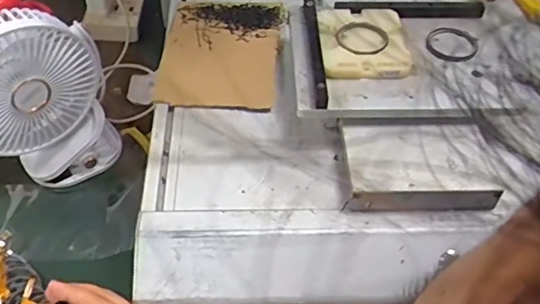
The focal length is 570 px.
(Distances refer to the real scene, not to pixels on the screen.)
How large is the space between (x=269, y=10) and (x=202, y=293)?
12.36 inches

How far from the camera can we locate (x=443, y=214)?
447 mm

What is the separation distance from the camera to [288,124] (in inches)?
20.07

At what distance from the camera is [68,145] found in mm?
629

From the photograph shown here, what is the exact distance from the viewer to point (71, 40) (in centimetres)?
56.4

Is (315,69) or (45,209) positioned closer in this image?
(315,69)

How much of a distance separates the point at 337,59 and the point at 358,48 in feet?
0.08

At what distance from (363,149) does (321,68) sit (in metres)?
0.08

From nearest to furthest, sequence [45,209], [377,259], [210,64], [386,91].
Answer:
[377,259]
[386,91]
[210,64]
[45,209]

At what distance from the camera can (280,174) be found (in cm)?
47.1

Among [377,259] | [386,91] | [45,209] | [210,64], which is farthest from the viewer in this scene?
[45,209]

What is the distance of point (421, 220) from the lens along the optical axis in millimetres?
445

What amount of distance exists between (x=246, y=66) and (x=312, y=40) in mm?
88

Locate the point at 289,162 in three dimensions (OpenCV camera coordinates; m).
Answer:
(0.017, 0.009, 0.481)

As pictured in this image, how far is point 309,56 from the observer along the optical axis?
0.49m

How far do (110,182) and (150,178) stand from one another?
22.7cm

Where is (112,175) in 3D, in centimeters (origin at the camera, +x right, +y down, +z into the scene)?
(-18.8, 2.8, 67.8)

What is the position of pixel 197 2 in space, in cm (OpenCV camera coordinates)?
(-8.0, -16.3, 62.3)

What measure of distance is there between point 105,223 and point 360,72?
1.214 ft

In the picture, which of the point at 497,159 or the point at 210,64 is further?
the point at 210,64

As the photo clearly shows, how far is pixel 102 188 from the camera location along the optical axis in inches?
26.49

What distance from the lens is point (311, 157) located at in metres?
0.49
